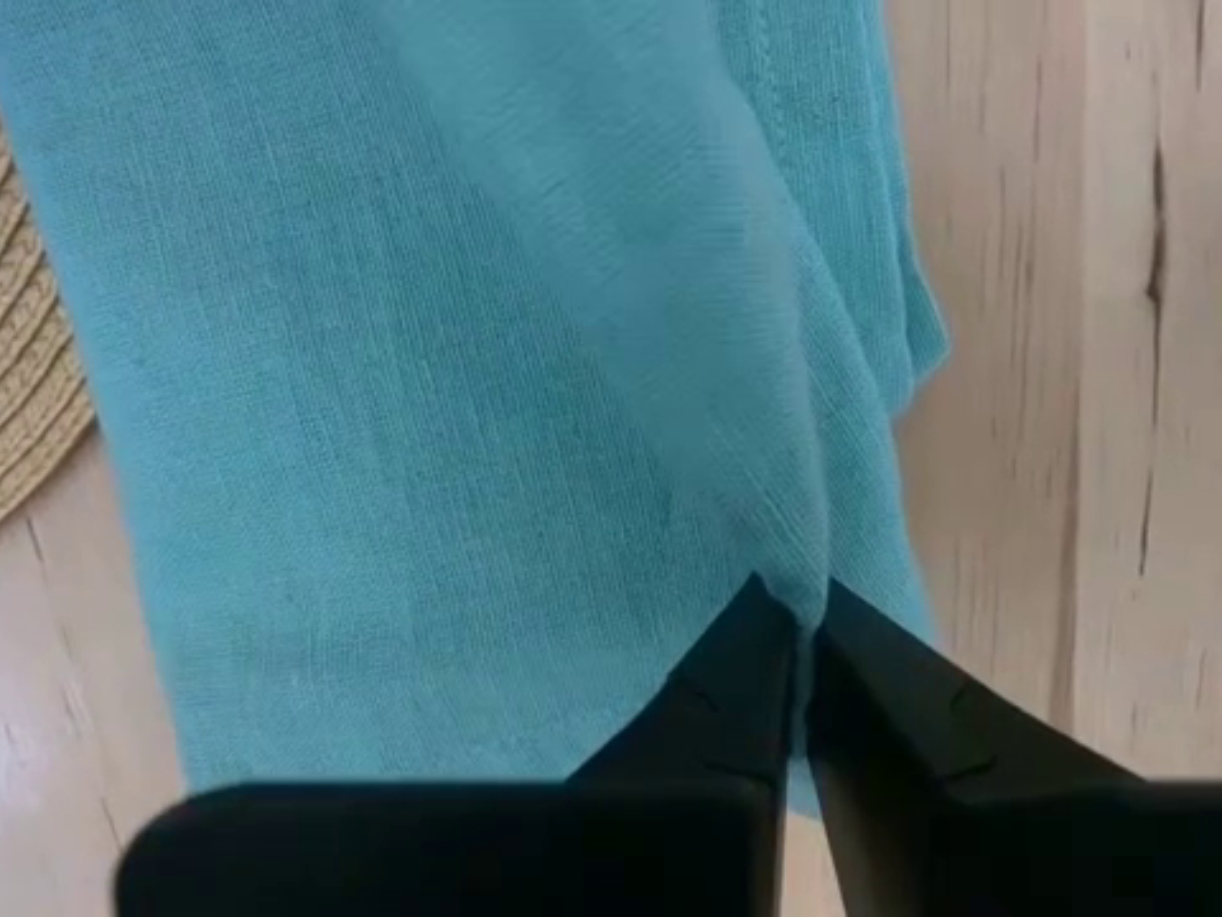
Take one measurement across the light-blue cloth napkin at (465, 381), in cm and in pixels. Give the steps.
Actual span ≈ 13.2 cm
Edge pixels: (96, 393), (931, 368)
Span in the image = sqrt((931 - 96)^2 + (393 - 368)^2) = 835 px
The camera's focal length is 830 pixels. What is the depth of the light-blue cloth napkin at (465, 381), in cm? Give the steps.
Distance from the camera = focal length * actual span / span in the image = 830 * 13.2 / 835 = 13.1 cm
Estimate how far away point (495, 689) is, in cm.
13.7
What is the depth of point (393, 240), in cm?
12.4
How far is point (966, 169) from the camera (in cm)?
12.0
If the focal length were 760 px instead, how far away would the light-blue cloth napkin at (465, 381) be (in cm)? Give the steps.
Distance from the camera = focal length * actual span / span in the image = 760 * 13.2 / 835 = 12.0 cm
